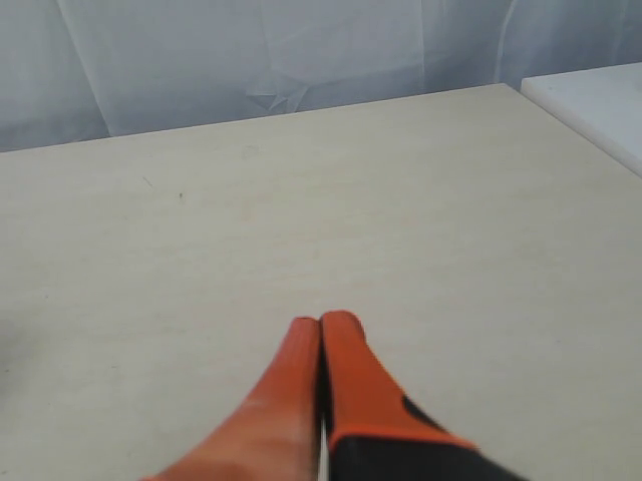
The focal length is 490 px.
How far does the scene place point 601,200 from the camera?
0.438 m

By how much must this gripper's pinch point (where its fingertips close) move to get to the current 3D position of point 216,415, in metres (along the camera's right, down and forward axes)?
(-0.063, 0.083, 0.176)

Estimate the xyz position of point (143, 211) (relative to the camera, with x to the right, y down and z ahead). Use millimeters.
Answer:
(-171, -7, 484)

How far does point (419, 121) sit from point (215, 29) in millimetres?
291

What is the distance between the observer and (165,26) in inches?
25.16

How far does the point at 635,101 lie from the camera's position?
574 mm

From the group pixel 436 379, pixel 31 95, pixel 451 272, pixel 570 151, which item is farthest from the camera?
pixel 31 95

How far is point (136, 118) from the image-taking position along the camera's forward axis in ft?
2.300

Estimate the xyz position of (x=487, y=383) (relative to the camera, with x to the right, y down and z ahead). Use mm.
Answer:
(100, 99, 298)

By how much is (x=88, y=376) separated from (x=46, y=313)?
0.081 meters

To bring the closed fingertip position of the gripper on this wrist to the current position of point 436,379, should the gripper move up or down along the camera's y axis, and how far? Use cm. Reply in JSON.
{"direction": "down", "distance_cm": 6.4}

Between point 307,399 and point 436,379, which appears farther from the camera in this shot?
point 436,379

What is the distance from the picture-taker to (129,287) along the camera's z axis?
39.4cm

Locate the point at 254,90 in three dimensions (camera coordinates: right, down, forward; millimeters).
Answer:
(-92, -180, 696)

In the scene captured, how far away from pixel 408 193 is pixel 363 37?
0.301m

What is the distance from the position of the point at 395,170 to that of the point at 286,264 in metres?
0.174

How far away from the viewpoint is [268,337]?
13.46 inches

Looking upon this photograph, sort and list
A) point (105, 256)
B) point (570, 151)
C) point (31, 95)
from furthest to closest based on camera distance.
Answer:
point (31, 95) → point (570, 151) → point (105, 256)

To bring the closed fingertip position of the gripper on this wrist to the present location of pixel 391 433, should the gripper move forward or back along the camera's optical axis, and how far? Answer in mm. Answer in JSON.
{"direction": "back", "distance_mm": 50}

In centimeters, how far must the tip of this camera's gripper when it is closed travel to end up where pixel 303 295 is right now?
25.3

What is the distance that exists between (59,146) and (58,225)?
0.192 metres

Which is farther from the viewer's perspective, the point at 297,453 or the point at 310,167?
the point at 310,167

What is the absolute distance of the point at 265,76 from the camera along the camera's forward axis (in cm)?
68.7

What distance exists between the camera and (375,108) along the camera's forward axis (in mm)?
642

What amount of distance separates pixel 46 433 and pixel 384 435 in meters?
0.298

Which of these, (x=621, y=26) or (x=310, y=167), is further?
(x=621, y=26)

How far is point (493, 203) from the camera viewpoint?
1.470 ft
